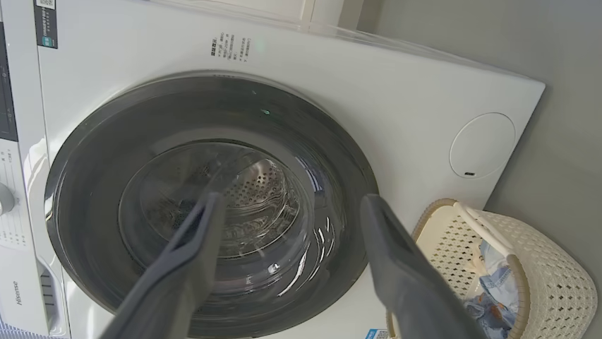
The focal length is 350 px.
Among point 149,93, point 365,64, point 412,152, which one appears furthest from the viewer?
point 412,152

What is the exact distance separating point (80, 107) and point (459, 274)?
624mm

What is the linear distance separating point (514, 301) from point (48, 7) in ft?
2.086

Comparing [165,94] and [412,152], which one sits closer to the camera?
[165,94]

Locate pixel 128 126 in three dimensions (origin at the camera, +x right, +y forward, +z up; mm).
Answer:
(-195, 382, 48)

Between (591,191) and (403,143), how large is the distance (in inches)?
9.27

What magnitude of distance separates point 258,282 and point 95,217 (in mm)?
274

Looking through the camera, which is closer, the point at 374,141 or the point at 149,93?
the point at 149,93

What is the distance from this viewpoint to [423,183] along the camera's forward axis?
547mm

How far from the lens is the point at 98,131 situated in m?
0.374

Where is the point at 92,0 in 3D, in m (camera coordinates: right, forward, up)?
(-0.222, 0.345, 0.180)

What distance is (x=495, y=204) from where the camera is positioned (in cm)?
59.8

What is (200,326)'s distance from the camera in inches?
22.80

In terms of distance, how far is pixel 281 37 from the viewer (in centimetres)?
40.2

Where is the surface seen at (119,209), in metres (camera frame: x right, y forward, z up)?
(-0.255, 0.480, -0.056)

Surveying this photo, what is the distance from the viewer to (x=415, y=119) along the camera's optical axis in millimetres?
488

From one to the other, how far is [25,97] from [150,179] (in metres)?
0.177

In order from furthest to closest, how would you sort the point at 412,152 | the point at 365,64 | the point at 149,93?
the point at 412,152
the point at 365,64
the point at 149,93

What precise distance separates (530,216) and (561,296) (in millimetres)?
152

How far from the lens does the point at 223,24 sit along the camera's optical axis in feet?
1.262

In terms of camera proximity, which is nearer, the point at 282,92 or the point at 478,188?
the point at 282,92

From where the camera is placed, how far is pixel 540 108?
53.0 centimetres

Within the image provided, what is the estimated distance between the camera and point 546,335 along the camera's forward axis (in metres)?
0.405
